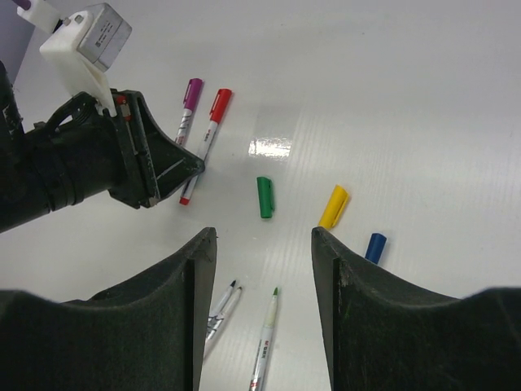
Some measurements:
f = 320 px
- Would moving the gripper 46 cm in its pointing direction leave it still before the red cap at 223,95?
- nope
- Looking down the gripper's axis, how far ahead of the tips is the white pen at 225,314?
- 2.6 cm
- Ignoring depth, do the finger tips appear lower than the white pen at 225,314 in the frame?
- nope
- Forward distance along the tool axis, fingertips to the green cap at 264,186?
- 12.7 cm
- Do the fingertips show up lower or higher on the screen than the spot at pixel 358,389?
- higher
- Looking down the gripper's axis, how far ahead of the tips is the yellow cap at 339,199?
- 9.7 cm
